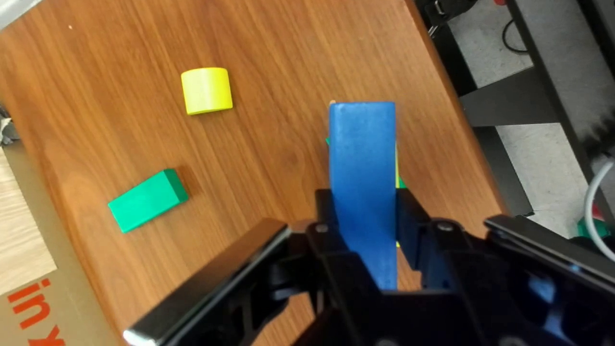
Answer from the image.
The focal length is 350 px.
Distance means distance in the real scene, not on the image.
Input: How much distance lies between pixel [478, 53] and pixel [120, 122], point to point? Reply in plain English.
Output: It comes to 110.9 centimeters.
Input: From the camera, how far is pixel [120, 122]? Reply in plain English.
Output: Depth: 30.5 centimeters.
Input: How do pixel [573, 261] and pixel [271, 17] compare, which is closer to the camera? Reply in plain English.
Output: Pixel [573, 261] is closer to the camera.
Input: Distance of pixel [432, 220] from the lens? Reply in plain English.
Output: Roughly 13.4 centimeters from the viewpoint.
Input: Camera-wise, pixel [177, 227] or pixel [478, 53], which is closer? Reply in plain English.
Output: That would be pixel [177, 227].
